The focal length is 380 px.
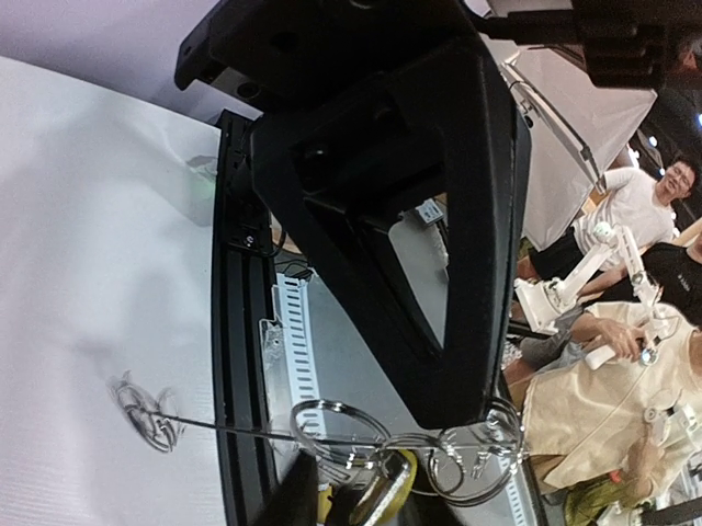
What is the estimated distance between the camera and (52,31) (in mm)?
393

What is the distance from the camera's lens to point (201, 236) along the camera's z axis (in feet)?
1.464

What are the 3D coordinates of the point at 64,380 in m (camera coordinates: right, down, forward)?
(-0.244, 0.102, 0.256)

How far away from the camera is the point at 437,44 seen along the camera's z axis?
0.205ft

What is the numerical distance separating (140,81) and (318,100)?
24.21 inches

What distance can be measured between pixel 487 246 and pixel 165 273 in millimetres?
391

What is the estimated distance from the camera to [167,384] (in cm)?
32.0

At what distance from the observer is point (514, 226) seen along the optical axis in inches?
3.00

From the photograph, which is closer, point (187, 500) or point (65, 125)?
point (187, 500)

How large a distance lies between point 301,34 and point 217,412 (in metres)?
0.351

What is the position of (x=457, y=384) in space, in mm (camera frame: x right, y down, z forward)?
(24, 24, 72)

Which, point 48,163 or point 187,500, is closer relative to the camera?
point 187,500

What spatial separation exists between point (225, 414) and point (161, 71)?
53.5 centimetres

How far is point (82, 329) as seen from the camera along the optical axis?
0.960 feet

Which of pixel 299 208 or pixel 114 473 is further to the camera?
pixel 114 473

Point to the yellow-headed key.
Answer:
(389,493)

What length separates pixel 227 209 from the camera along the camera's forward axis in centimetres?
48.6

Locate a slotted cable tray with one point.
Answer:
(292, 362)

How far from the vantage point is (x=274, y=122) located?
91 millimetres
